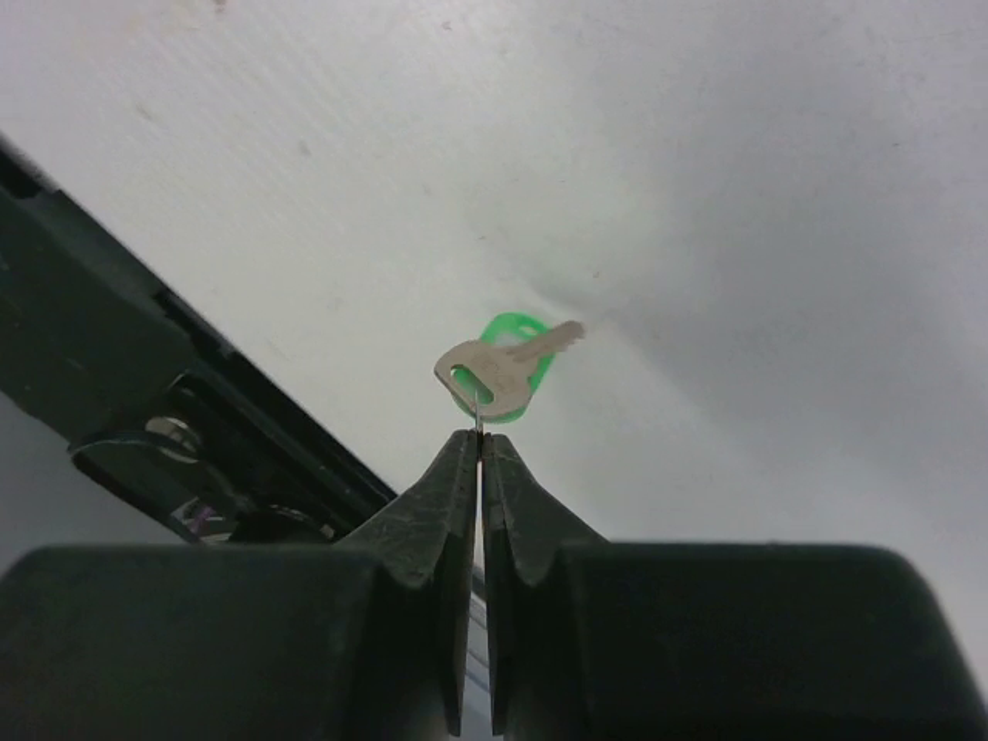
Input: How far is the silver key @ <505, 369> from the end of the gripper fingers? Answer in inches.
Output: It's 1.2 in.
